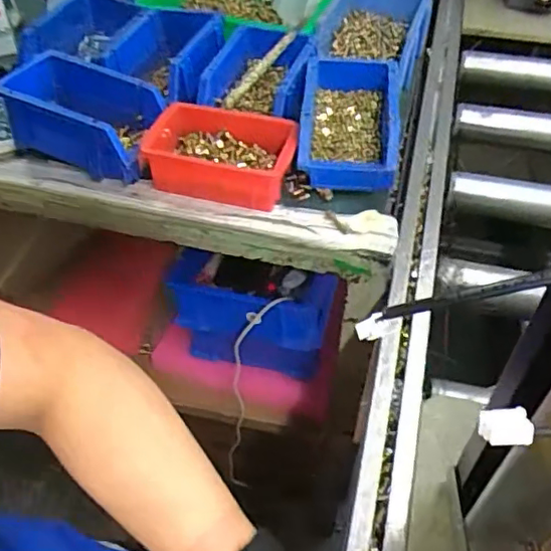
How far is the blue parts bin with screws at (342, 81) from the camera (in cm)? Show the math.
Endpoints: (348, 59), (348, 191)
Physical size ~ 14.5 cm
Apparent size = 191 - 59 = 132 px
Focal length ~ 580 px
Depth = focal length * physical size / apparent size = 580 * 14.5 / 132 = 63.7 cm
